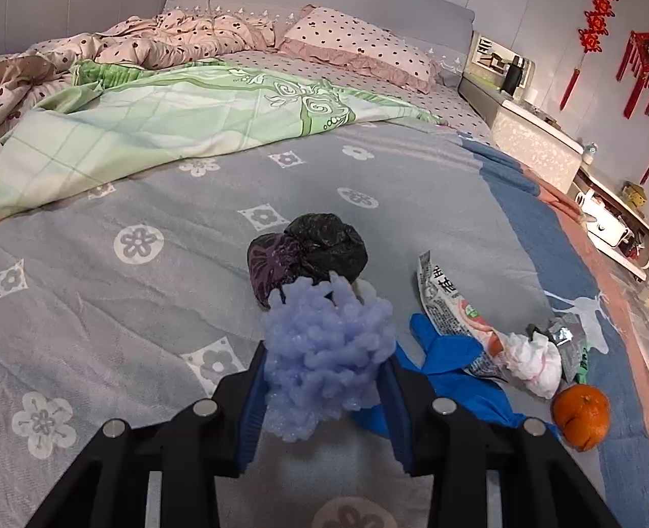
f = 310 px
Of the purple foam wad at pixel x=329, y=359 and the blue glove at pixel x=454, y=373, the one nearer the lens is the purple foam wad.
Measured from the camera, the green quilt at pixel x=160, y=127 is 36.6 cm away.
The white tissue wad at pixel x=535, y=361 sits 19.0 cm from the camera.
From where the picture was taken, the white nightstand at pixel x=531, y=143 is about 95.8 cm away.
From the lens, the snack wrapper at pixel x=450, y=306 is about 22.9 cm away.
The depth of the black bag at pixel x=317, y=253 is 19.6 cm.
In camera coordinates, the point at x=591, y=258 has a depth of 36.9 cm.
